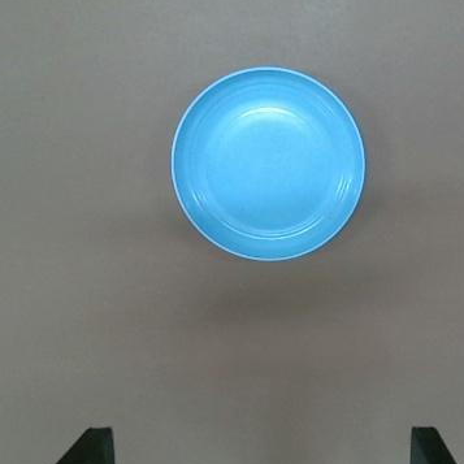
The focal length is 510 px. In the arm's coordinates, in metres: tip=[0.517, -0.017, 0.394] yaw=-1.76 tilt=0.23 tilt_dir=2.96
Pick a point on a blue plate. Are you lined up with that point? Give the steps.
Blue plate: pixel (269, 164)
Going straight down, the gripper lands at: (283, 188)
Offset right in the picture ≈ -0.014 m
Offset up in the picture ≈ 0.026 m
Picture right, in the arm's axes = (cos(yaw), sin(yaw)) = (cos(-1.76), sin(-1.76)) = (-0.188, -0.982)
Picture up, in the arm's axes = (-sin(yaw), cos(yaw)) = (0.982, -0.188)
Move = offset right * picture right + offset up * picture up = -0.014 * (-0.188, -0.982) + 0.026 * (0.982, -0.188) = (0.028, 0.009) m
Target = tip + move = (0.517, -0.017) + (0.028, 0.009) = (0.545, -0.008) m
Distance to move = sqrt(0.028^2 + 0.009^2) = 0.029 m
Lined up (within 0.02 m)? 0.029 >= 0.02, so no
